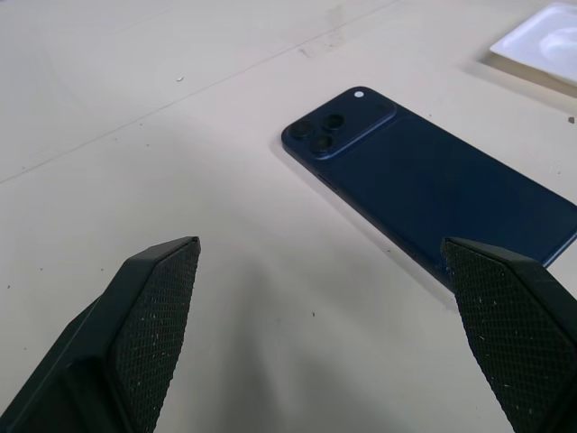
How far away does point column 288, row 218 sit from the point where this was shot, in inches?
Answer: 7
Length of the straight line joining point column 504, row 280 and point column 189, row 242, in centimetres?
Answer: 8
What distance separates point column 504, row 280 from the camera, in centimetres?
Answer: 7
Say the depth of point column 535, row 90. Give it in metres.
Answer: 0.23
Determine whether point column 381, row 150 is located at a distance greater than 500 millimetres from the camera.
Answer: No
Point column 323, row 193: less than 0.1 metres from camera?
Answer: No
